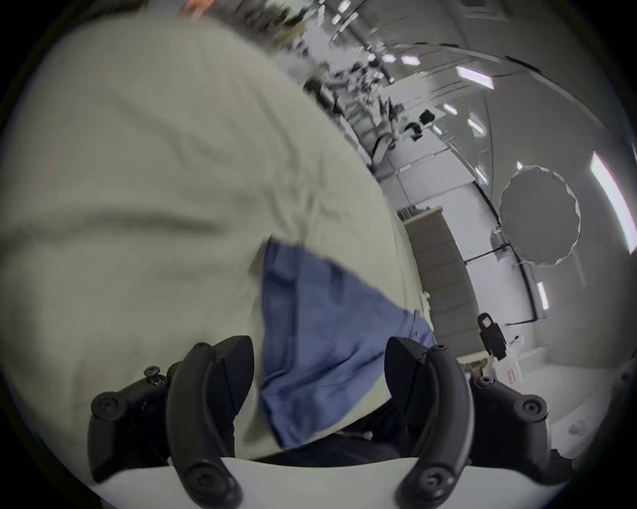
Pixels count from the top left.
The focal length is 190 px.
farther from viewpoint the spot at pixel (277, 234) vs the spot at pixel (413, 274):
spot at pixel (413, 274)
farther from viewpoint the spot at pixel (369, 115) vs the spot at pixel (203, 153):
spot at pixel (369, 115)
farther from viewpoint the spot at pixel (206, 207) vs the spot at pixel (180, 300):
spot at pixel (206, 207)
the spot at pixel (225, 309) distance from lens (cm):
13.5
